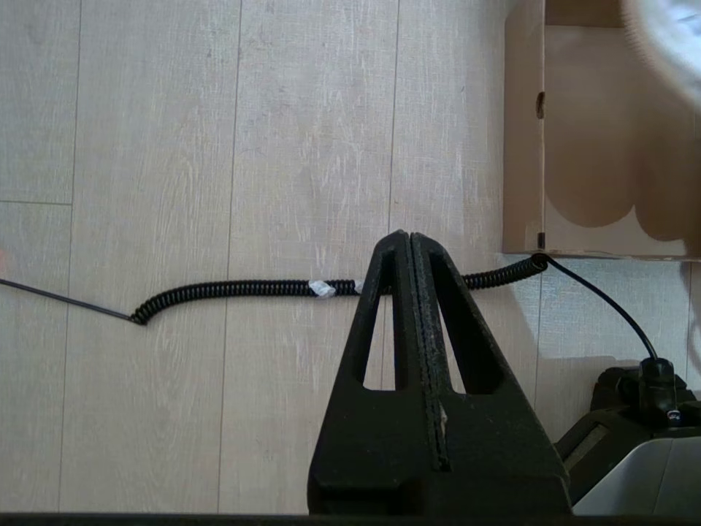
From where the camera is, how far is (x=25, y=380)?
646mm

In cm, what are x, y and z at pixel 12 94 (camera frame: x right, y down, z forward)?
(-43.8, -21.7, 63.5)

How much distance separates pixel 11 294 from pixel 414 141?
56.8 cm

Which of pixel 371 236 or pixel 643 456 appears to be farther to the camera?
pixel 371 236

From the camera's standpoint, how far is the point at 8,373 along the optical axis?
2.121ft

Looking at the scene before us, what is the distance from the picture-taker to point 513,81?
59.8 cm

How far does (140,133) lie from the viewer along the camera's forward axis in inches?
25.10

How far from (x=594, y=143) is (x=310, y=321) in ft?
1.454

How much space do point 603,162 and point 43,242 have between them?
29.36 inches

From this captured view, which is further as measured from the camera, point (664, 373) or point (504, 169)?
point (504, 169)

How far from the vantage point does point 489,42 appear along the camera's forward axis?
636mm

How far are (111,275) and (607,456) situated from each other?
23.84 inches

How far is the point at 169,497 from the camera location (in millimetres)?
640

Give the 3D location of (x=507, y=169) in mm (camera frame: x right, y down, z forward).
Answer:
(199, -119, 618)

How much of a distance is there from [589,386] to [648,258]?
7.32 inches

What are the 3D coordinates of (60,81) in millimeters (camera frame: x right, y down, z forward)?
(-377, -235, 635)

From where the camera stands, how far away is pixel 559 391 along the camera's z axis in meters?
0.634

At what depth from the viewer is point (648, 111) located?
2.075ft

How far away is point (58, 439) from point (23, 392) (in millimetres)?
78

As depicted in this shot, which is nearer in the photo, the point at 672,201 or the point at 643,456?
the point at 643,456

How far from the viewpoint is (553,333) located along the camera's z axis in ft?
2.085
